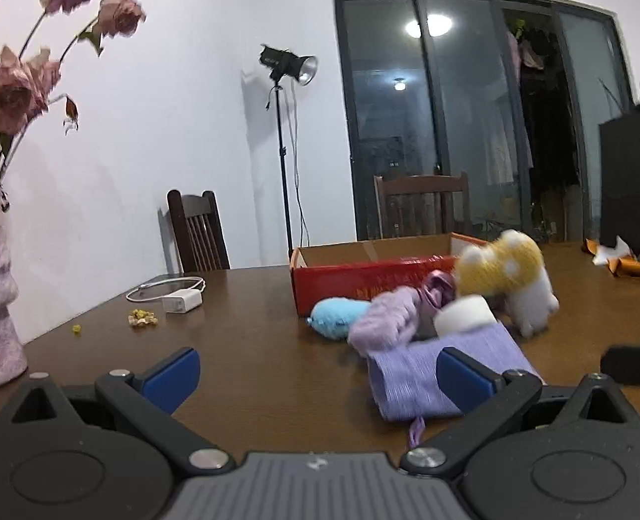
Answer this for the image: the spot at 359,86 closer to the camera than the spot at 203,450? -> No
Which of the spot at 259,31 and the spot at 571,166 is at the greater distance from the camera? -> The spot at 571,166
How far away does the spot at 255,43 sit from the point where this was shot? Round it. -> 2.0 metres
